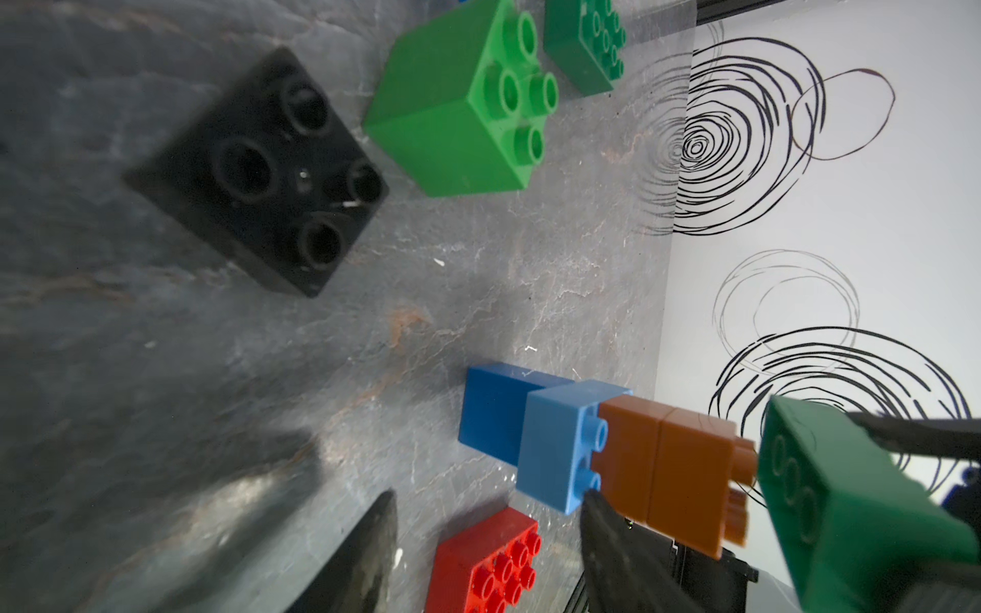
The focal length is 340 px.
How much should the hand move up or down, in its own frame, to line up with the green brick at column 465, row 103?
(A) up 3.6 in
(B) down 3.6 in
A
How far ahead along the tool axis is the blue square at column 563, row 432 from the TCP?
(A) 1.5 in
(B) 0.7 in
B
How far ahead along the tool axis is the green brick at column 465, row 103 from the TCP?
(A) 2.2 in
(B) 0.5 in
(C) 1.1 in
C
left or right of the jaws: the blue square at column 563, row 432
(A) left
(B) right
B
